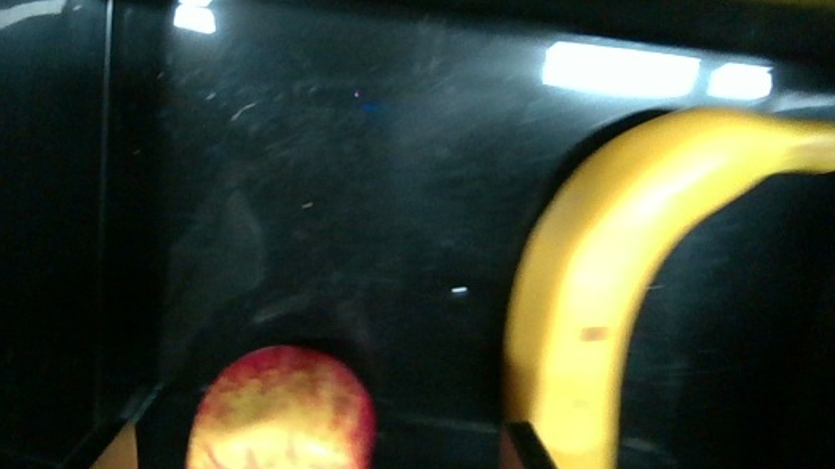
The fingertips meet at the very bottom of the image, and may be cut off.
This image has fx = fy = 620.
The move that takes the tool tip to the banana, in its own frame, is 3.7 inches to the right, 2.3 inches up and 1.7 inches forward.
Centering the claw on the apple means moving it 0.6 inches to the left and 0.8 inches down.
